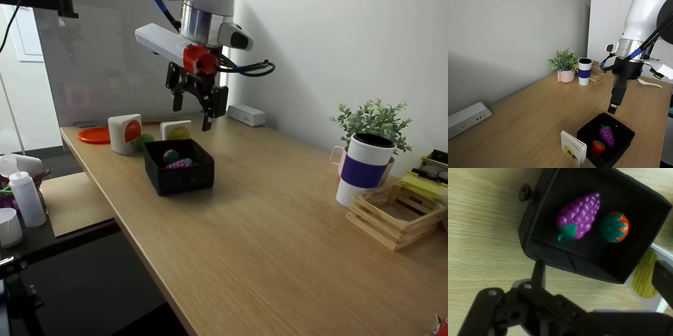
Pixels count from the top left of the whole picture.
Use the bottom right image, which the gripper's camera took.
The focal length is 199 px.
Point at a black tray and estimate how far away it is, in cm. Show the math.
Location: (553, 255)
Endpoints: (532, 190), (645, 252)
Size in pixels = √((645 - 532)² + (252 - 190)²) = 129 px
Real size ≈ 18.3 cm
Depth = focal length × real size / size in pixels = 199 × 18.3 / 129 = 28.2 cm
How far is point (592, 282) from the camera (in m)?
0.382
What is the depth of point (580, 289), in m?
0.382
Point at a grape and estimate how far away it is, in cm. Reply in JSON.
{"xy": [579, 215], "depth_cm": 26.6}
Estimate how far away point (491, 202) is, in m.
0.275
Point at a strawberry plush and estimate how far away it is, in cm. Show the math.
Location: (617, 226)
Endpoints: (603, 238), (625, 217)
Size in pixels = √((625 - 603)² + (238 - 217)²) = 30 px
Real size ≈ 4.5 cm
Depth = focal length × real size / size in pixels = 199 × 4.5 / 30 = 29.9 cm
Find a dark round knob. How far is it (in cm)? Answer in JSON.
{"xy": [525, 193], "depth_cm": 23.5}
